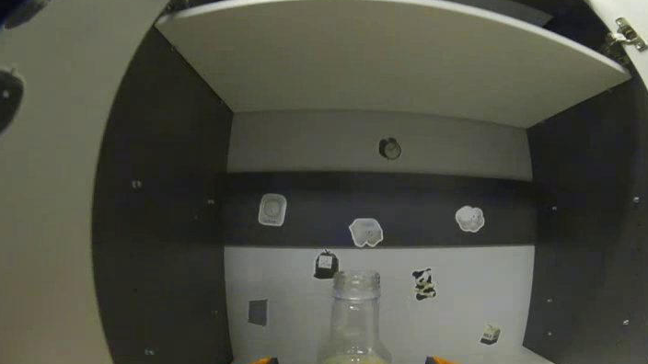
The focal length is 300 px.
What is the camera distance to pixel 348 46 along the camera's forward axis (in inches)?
10.86

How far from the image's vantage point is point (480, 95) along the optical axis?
1.142ft

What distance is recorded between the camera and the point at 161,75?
23.1 cm

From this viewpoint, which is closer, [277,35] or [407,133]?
[277,35]

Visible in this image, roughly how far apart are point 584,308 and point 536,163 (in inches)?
10.78

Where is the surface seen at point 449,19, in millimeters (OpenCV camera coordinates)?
(105, -174, 212)

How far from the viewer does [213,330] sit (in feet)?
1.035

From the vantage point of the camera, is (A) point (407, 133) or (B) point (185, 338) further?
(A) point (407, 133)

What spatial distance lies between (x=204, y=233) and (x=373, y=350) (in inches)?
9.98

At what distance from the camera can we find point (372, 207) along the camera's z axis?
1.322 feet

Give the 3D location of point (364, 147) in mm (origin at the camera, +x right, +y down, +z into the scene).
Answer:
(57, -58, 425)

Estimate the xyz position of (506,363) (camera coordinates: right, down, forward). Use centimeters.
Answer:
(27.8, 30.1, 30.0)

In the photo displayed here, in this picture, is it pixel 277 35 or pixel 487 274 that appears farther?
pixel 487 274

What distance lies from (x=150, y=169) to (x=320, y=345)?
1.121 feet

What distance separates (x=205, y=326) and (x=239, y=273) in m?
0.105

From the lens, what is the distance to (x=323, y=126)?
435mm

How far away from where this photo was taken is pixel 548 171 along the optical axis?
364 mm

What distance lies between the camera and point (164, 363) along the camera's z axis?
19.0 cm

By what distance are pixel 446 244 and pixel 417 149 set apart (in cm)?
16.7

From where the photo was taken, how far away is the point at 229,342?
1.173ft

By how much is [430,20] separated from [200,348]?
0.454 meters
